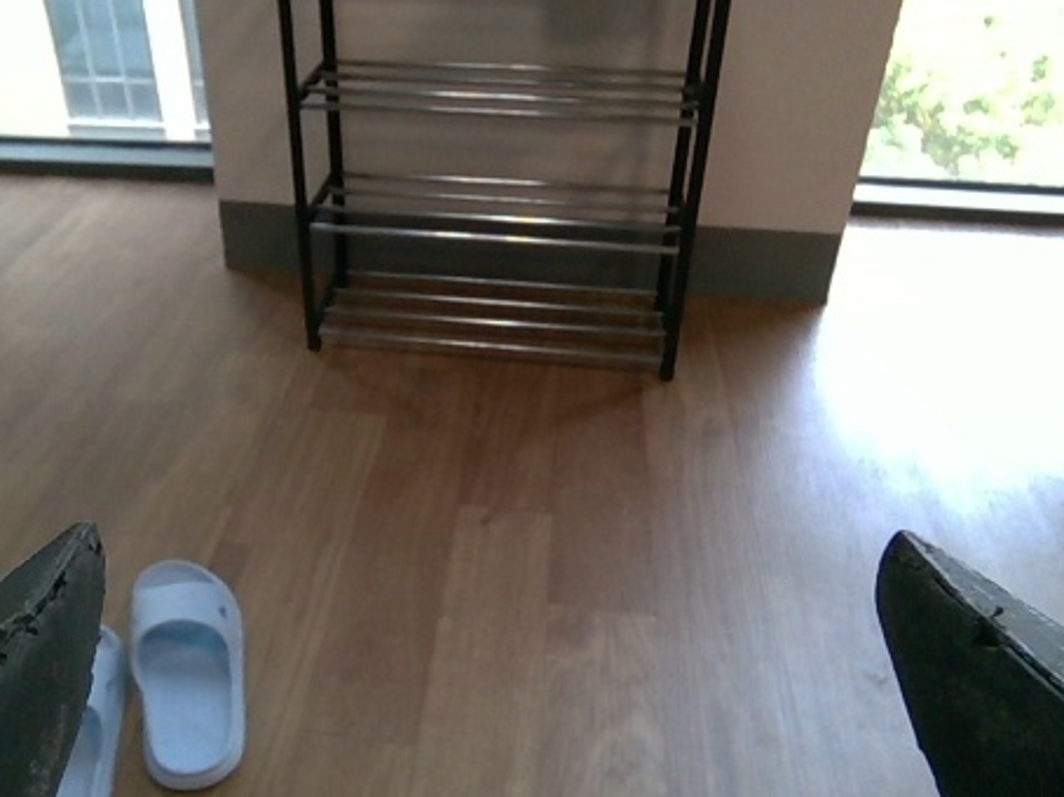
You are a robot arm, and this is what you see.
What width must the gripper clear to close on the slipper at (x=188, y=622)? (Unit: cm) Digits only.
8.3
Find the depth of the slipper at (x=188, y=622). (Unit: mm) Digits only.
739
